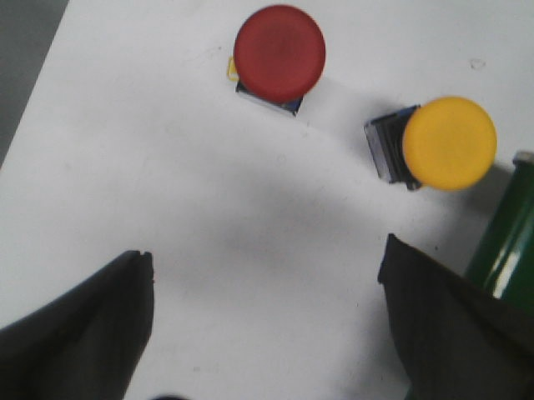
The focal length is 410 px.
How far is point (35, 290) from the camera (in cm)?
25.0
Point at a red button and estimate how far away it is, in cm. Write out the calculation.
Position in the image: (279, 52)
Opposite edges: (236, 37), (322, 72)
Span in the image = sqrt((322 - 236)^2 + (72 - 37)^2) = 93 px
Physical span ≈ 3.9 cm
Depth = focal length * physical span / span in the image = 410 * 3.9 / 93 = 17.2 cm
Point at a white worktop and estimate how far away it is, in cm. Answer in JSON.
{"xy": [209, 209], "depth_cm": 24.9}
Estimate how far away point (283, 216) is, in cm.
24.9
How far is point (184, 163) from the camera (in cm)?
24.7
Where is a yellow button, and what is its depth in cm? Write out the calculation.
Position in the image: (448, 142)
Opposite edges: (422, 105), (448, 190)
Span in the image = sqrt((448 - 422)^2 + (190 - 105)^2) = 89 px
Physical span ≈ 3.7 cm
Depth = focal length * physical span / span in the image = 410 * 3.7 / 89 = 17.0 cm
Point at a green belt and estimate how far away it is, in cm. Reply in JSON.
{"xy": [509, 242], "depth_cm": 18.2}
